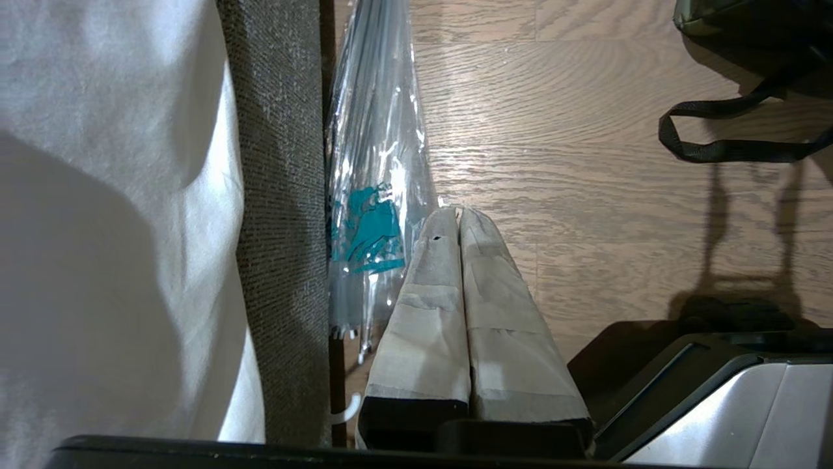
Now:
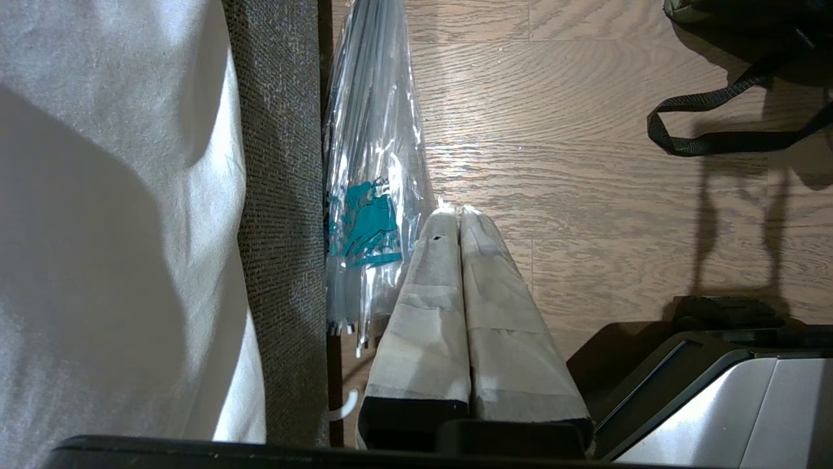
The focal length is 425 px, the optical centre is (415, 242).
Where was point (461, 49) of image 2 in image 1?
[466, 49]
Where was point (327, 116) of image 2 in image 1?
[329, 118]
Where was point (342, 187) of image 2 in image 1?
[345, 192]
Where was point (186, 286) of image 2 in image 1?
[182, 312]
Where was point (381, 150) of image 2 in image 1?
[384, 153]
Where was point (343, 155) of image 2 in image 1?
[346, 158]
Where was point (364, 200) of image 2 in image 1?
[366, 206]
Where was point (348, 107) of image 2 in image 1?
[351, 109]
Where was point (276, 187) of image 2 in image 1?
[276, 199]
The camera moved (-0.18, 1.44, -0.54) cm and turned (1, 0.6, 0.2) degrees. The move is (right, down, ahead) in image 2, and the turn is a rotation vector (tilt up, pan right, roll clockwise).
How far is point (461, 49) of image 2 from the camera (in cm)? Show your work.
Match in image 1: (466, 49)
Lens distortion: small
Corrected for the turn = (466, 49) rotated by (-1, -0.6, -0.2) degrees = (460, 58)
Shift in y = 58 - 49 = 9 px, too small to triangulate
Estimated depth ~ 54.9 cm
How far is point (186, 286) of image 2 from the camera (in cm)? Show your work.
Match in image 1: (182, 312)
Lens distortion: small
Corrected for the turn = (182, 312) rotated by (-1, -0.6, -0.2) degrees = (176, 321)
Shift in y = 321 - 286 = 35 px
Pixels from centre = 321 - 242 = 79 px
Depth = (focal length * move down - pixels from centre * move ahead) / shift = (425 * 1.44 - 79 * (-0.54)) / 35 = (612 - (-42.66)) / 35 = 654.66 / 35 = 18.7 cm
